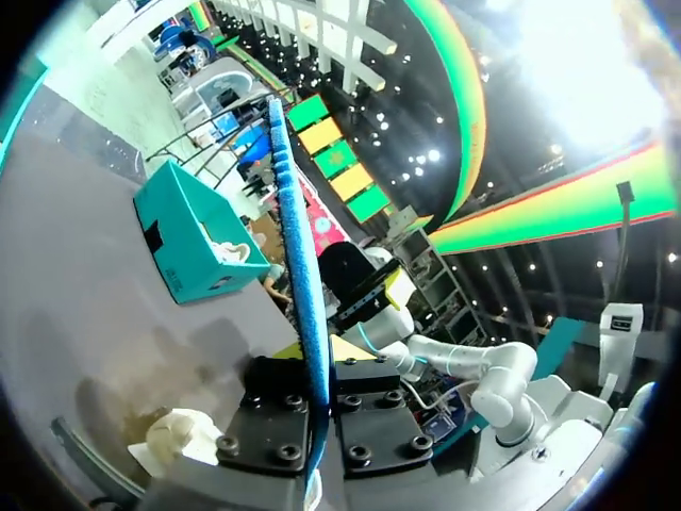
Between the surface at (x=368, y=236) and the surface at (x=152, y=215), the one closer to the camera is the surface at (x=152, y=215).
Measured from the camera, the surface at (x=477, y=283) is 5.41 m away.
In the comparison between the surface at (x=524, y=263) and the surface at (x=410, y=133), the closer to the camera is the surface at (x=524, y=263).
